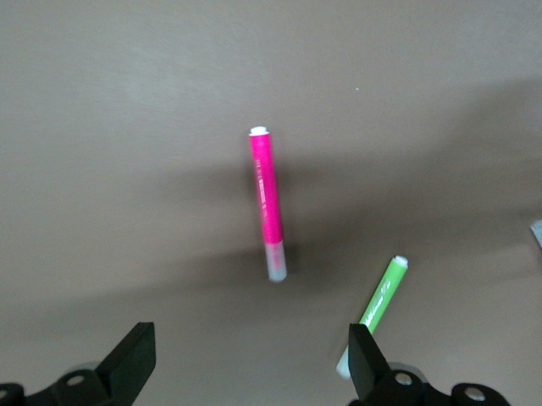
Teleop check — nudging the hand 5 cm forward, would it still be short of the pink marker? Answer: Yes.
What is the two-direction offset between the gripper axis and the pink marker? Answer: 0.5 cm to the right, then 5.6 cm up.
